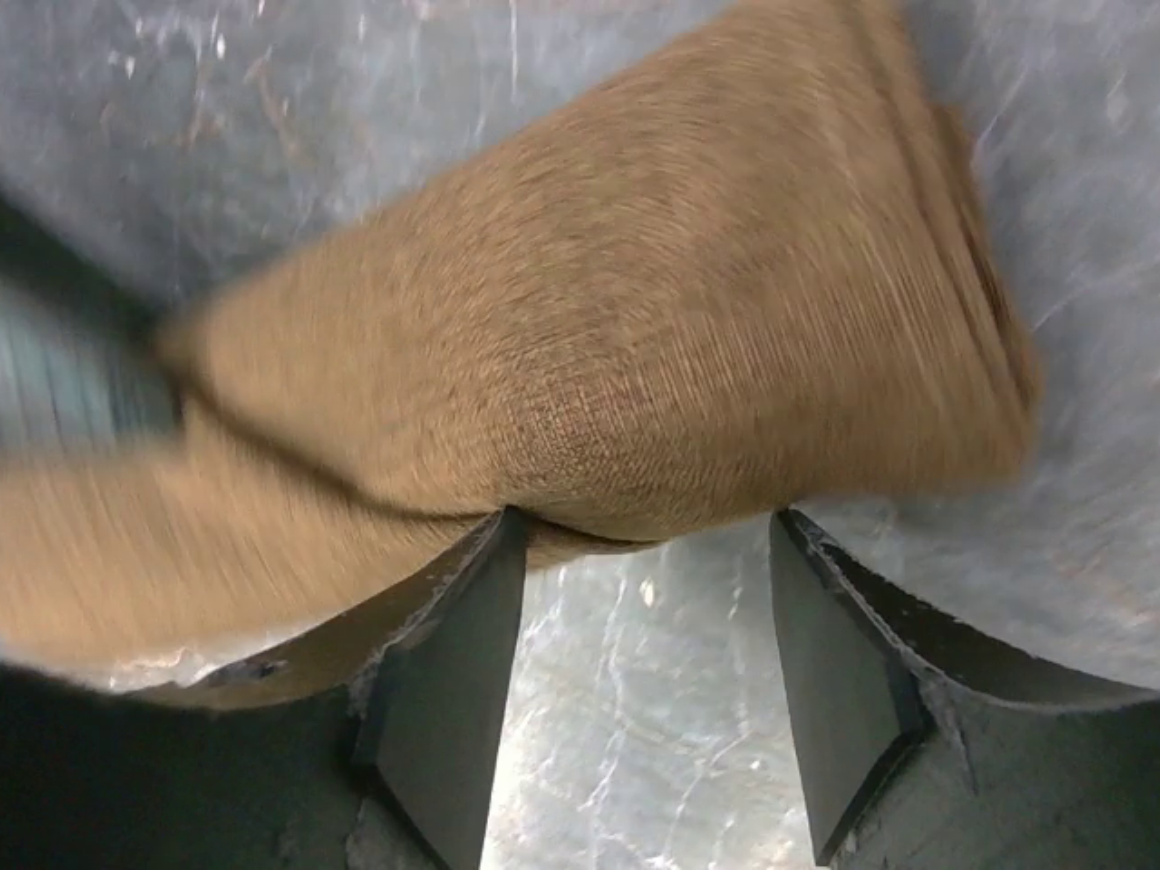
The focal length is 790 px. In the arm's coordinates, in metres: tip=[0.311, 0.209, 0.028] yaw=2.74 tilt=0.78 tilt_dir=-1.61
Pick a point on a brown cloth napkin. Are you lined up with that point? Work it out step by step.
Brown cloth napkin: pixel (666, 330)
Where the gripper would land if it went straight down: (645, 525)
Offset right in the picture ≈ 0.007 m
Offset up in the picture ≈ 0.038 m
Picture right, in the arm's axes = (cos(yaw), sin(yaw)) = (cos(2.74), sin(2.74)) = (-0.920, 0.391)
Picture up, in the arm's axes = (-sin(yaw), cos(yaw)) = (-0.391, -0.920)
Move = offset right × picture right + offset up × picture up = 0.007 × (-0.920, 0.391) + 0.038 × (-0.391, -0.920) = (-0.021, -0.032) m
New position = tip + move = (0.311, 0.209) + (-0.021, -0.032) = (0.290, 0.177) m
Length of the move = √((-0.021)² + (-0.032)²) = 0.038 m
Lined up (within 0.02 m)? 0.038 ≥ 0.02, so no
